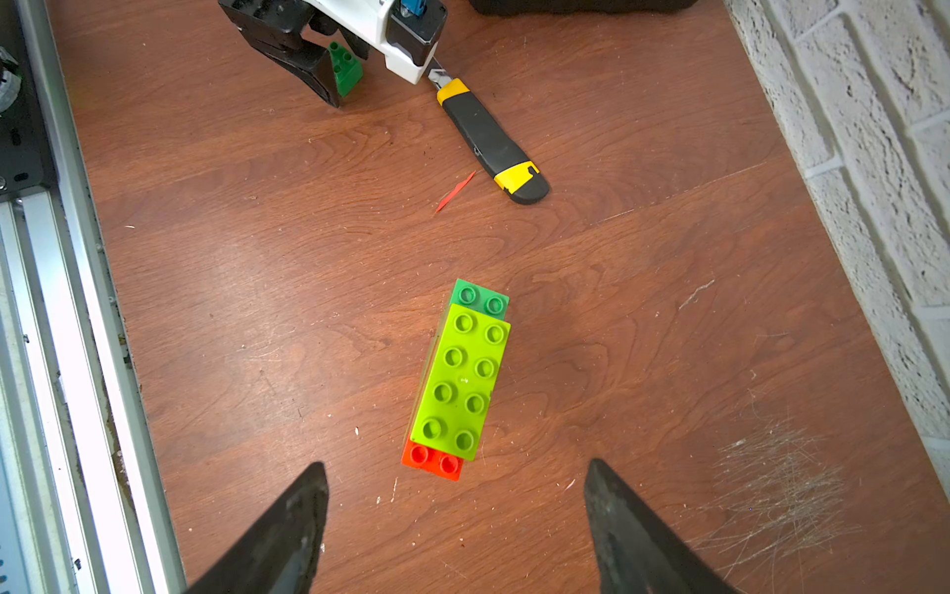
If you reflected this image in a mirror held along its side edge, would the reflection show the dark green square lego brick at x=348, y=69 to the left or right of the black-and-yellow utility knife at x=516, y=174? right
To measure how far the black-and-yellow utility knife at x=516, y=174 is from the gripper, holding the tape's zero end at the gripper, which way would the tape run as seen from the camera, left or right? right
